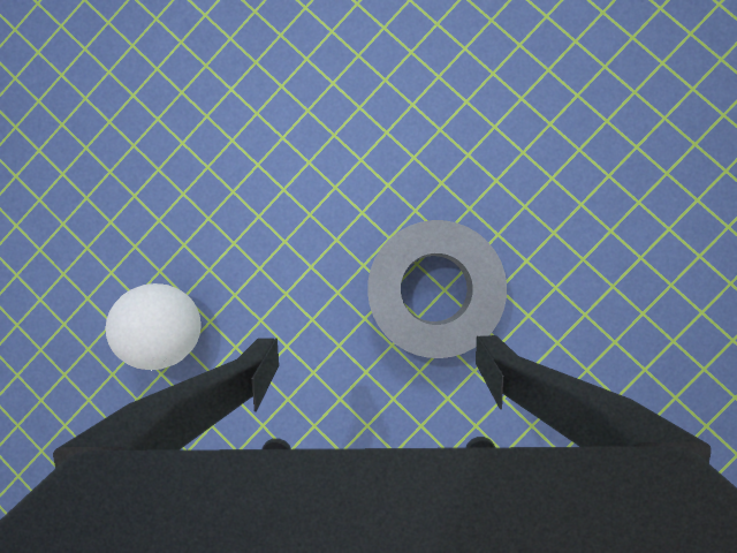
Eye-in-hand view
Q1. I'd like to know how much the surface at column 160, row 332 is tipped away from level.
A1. ~37 deg

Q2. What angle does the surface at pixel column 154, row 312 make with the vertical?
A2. ~54 deg

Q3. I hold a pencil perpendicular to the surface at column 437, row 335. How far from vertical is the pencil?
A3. ~0 deg

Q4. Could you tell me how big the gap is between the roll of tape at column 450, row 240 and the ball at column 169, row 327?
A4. ~8.1 cm

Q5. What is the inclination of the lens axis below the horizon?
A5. ~85 deg

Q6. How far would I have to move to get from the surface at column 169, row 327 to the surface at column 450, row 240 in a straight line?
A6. ~12.9 cm

